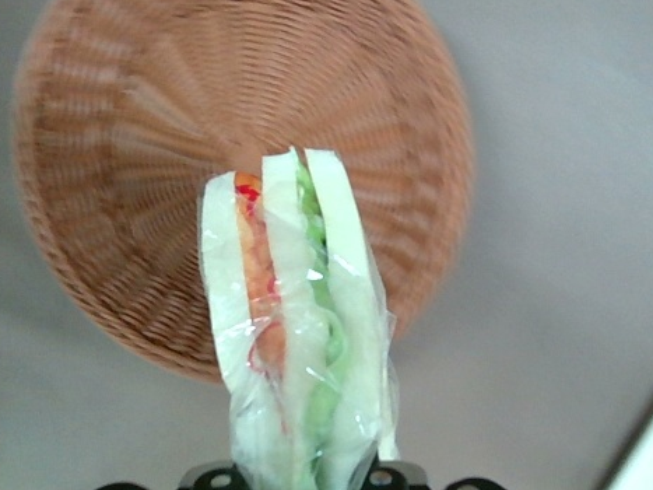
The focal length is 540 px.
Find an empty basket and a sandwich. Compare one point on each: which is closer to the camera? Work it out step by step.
Empty basket: pixel (143, 160), depth: about 38.7 cm
Sandwich: pixel (294, 329), depth: about 12.8 cm
Compare the depths: 12.8 < 38.7
Closer to the camera: sandwich
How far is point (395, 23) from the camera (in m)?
0.32
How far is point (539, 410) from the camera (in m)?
0.41
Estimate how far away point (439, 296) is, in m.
0.40
